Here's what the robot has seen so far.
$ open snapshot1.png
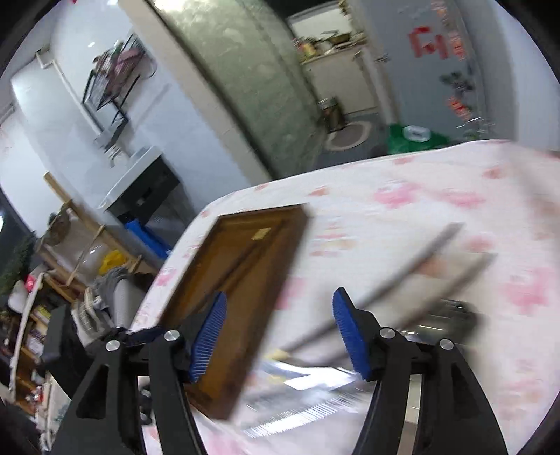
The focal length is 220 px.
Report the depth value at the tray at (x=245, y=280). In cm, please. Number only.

27.0

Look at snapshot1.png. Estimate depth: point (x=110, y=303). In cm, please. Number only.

67.8

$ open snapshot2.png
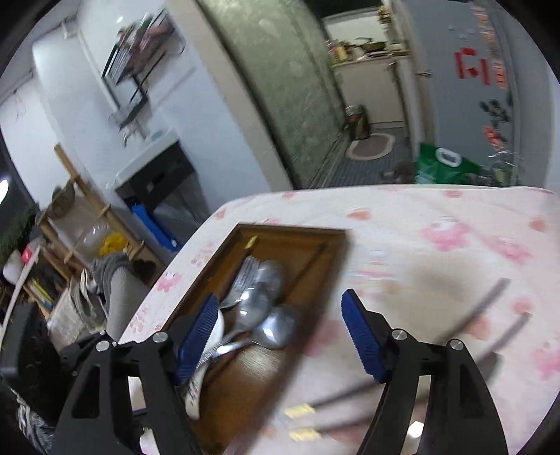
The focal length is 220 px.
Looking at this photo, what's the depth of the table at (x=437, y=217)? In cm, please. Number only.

21.5

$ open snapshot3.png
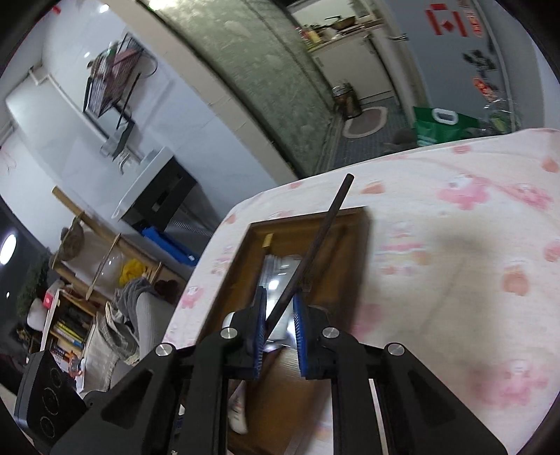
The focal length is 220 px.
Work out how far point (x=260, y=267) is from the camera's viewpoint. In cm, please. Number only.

27.8

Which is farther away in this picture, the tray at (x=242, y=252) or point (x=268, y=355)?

tray at (x=242, y=252)

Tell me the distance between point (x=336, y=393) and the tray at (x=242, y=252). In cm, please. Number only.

26.2

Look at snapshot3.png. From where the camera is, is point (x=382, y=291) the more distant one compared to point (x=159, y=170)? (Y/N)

N

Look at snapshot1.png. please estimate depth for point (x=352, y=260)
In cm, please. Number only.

22.4

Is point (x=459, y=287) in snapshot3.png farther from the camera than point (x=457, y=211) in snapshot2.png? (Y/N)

N

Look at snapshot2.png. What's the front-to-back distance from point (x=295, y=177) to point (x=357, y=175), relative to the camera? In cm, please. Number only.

23.5

